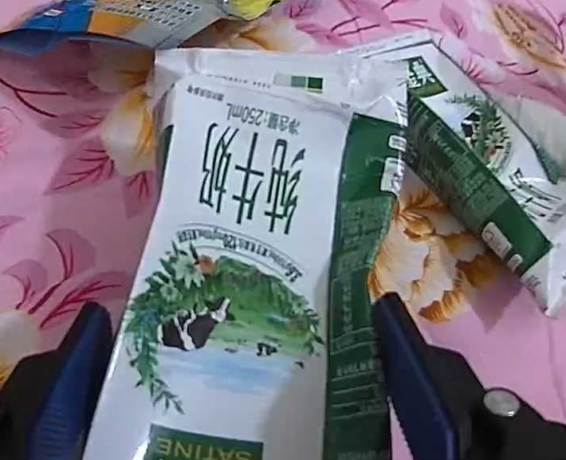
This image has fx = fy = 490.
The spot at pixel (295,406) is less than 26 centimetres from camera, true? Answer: Yes
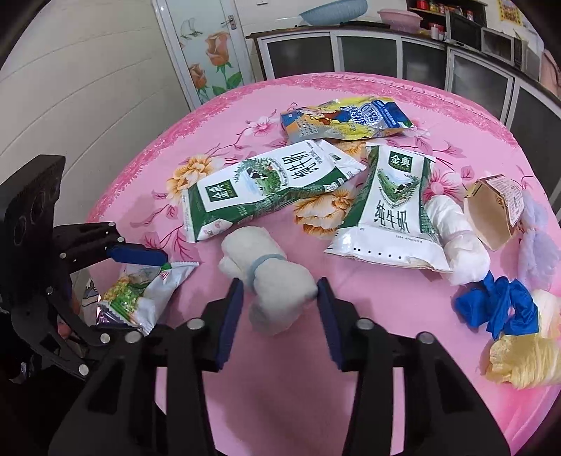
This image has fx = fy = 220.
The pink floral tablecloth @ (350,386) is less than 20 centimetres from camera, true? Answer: Yes
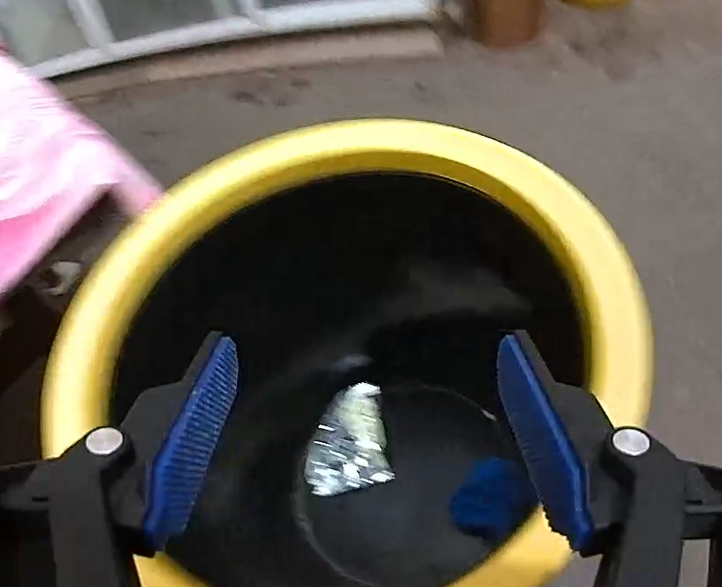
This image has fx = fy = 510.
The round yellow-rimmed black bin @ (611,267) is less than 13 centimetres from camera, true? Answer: No
